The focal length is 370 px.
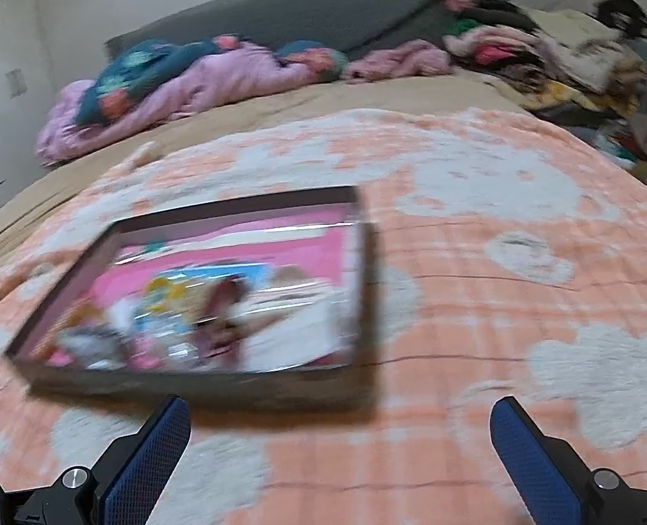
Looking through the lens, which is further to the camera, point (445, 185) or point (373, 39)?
point (373, 39)

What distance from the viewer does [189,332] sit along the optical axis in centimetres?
23.3

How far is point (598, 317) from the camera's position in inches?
8.20

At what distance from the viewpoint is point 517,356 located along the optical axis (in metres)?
0.198

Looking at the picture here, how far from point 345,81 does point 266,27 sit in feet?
2.766

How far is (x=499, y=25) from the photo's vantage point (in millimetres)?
1308

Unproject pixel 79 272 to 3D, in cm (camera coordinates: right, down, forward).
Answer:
(-26.8, 0.5, 34.4)

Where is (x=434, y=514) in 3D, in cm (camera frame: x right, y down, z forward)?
(5.0, 11.4, 13.5)

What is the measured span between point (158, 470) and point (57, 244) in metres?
0.598

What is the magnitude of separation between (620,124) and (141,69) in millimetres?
2027

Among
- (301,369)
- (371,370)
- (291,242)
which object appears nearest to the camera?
(301,369)

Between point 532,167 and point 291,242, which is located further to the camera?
point 532,167

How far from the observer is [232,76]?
4.493 ft

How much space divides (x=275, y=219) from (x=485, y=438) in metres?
0.291

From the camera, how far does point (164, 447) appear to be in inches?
3.42

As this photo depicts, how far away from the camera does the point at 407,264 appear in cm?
29.4

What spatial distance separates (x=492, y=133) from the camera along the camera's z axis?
1.889 feet

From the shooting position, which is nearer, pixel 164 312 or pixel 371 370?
pixel 371 370

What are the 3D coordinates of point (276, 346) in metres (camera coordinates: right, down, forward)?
(-0.027, 0.048, 0.208)

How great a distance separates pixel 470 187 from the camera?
40.5cm

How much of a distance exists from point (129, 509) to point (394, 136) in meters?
0.650

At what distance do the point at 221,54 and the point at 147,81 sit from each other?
0.335 meters

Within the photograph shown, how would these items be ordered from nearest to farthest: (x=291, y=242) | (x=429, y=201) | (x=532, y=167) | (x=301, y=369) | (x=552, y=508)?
(x=552, y=508), (x=301, y=369), (x=291, y=242), (x=429, y=201), (x=532, y=167)
